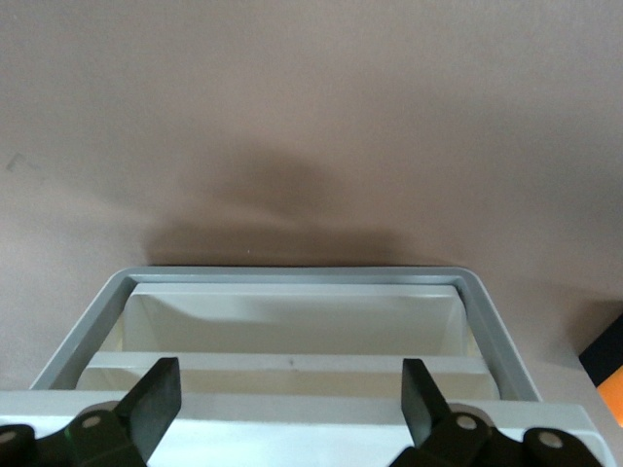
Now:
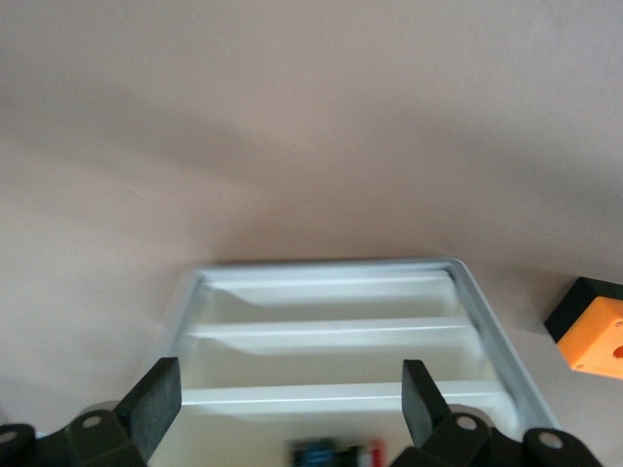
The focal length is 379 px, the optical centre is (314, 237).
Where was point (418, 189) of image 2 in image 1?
[418, 171]
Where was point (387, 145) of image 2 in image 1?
[376, 105]
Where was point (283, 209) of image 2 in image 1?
[233, 194]
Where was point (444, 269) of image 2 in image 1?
[451, 283]
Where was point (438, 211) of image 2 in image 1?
[446, 204]
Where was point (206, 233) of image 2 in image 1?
[133, 223]
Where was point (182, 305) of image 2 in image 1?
[86, 320]
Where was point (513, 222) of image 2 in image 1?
[550, 223]
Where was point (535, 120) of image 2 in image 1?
[599, 71]
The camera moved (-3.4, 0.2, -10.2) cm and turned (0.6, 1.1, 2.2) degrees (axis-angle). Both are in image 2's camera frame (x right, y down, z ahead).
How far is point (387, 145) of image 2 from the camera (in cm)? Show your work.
Same point in image 1: (376, 105)
Lens distortion: small
Without the rotation = (376, 105) rotated by (-0.6, -1.1, -2.2) degrees = (363, 108)
Disparity in y = 108 − 145 = -37 px
Pixels from centre = 108 − 237 = -129 px
Depth = (focal length × move down − pixels from centre × move ahead) ÷ disparity = (379 × 0.2 − (-129) × (-10.2)) ÷ (-37) = (75.8 − 1315.8) ÷ (-37) = -1240 ÷ (-37) = 33.5 cm
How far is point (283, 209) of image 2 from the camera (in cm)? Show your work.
Same point in image 1: (233, 194)
Lens distortion: small
Without the rotation = (233, 194) rotated by (-0.6, -1.1, -2.2) degrees = (224, 201)
Disparity in x = 224 − 283 = -59 px
Pixels from centre = 224 − 314 = -90 px
Depth = (focal length × move right − pixels from centre × move ahead) ÷ disparity = (379 × (-3.4) − (-90) × (-10.2)) ÷ (-59) = (-1288.6 − 918) ÷ (-59) = -2206.6 ÷ (-59) = 37.4 cm
